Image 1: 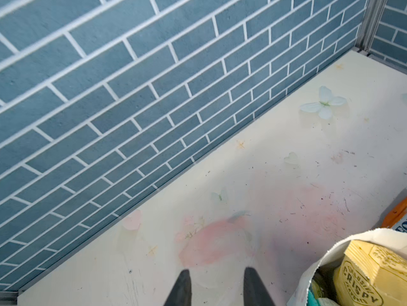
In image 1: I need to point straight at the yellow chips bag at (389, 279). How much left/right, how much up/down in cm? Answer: For a straight-on approach to the yellow chips bag at (389, 279), shift the end effector 15.4 centimeters to the right and 8.9 centimeters down.
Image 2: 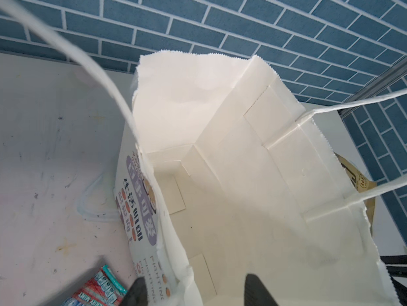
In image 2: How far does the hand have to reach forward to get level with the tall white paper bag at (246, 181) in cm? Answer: The forward offset of the tall white paper bag at (246, 181) from the gripper's fingertips along the gripper's axis is 15.9 centimeters.
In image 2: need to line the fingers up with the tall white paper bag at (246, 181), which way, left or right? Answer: With respect to the fingers, the tall white paper bag at (246, 181) is located on the right.
